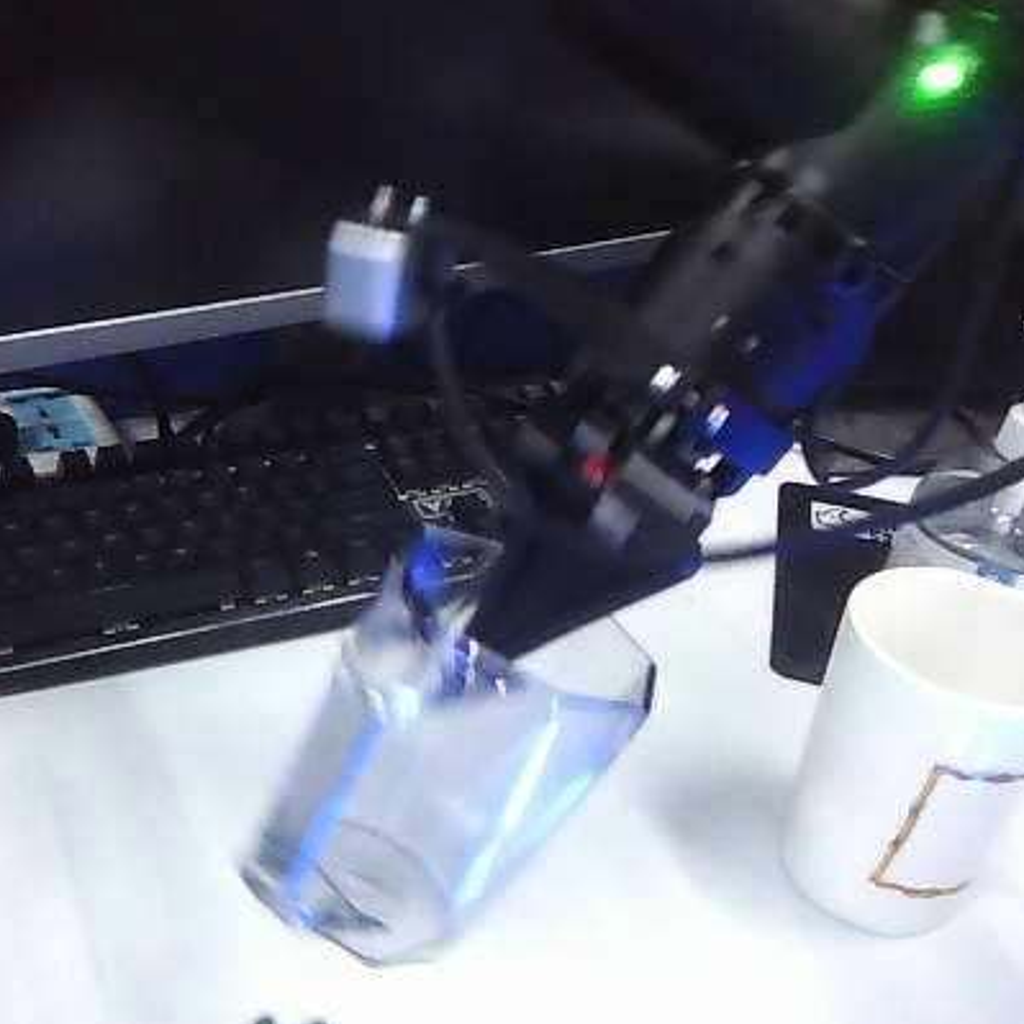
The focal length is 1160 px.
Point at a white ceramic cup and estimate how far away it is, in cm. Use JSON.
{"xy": [920, 766], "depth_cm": 39.8}
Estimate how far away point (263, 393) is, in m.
0.670
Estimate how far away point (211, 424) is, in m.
0.647
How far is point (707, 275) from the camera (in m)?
0.289
